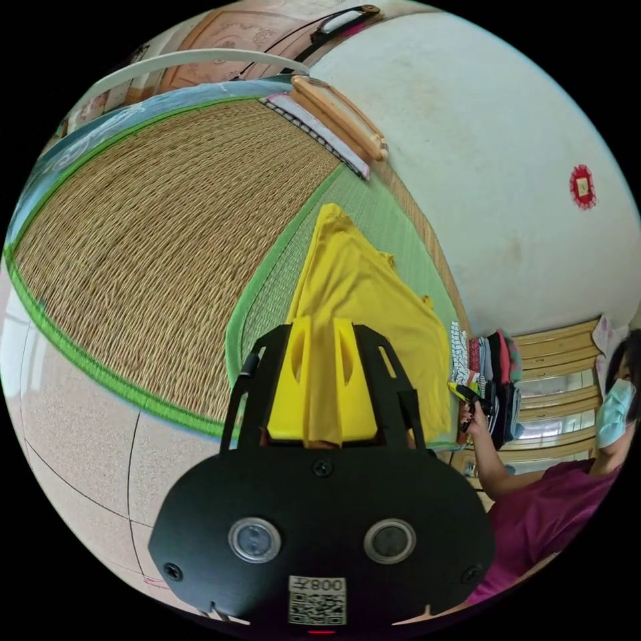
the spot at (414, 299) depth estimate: 478 millimeters
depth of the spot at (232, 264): 190 millimeters
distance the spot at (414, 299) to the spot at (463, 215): 824 millimeters
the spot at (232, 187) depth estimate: 195 millimeters
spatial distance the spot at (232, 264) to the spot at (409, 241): 646 millimeters
